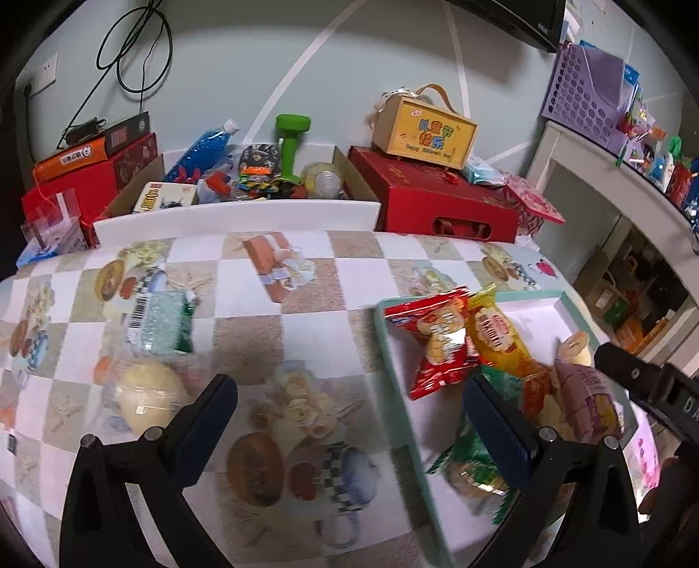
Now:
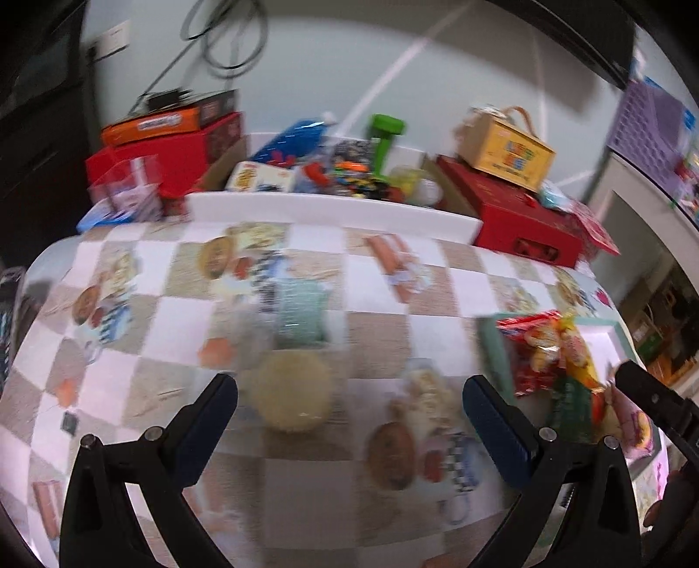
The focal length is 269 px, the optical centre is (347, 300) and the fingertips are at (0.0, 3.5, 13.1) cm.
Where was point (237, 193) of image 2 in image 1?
[133, 215]
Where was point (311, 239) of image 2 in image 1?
[191, 250]
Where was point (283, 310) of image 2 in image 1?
[146, 323]
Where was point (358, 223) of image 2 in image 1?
[245, 227]
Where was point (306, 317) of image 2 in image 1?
[165, 328]
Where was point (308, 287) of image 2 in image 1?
[175, 298]
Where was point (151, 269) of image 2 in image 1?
[62, 299]
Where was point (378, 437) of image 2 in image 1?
[238, 449]
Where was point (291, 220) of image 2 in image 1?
[179, 234]
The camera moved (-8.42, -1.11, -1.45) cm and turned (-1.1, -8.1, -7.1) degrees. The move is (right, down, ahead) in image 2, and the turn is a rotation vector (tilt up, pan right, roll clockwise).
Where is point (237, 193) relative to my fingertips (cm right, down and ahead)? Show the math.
In image 1: (133, 215)
Lens distortion: too large to triangulate
Depth: about 29.3 cm
Right of the camera: about -13.6 cm
Down from the camera: about -13.3 cm
Offset = (right, down, depth) - fingertips = (-13.6, -13.3, 29.3) - (0.0, 3.5, 13.1) = (-13.6, -16.8, 16.2) cm
Between the fingers? no
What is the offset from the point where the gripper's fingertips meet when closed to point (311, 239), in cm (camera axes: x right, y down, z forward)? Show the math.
In image 1: (191, 250)
Lens distortion: too large to triangulate
Depth: about 28.2 cm
Right of the camera: about -3.9 cm
Down from the camera: about -6.6 cm
Offset = (right, down, depth) - fingertips = (-3.9, -6.6, 28.2) - (0.0, 3.5, 13.1) = (-3.9, -10.1, 15.1) cm
Between the fingers? no
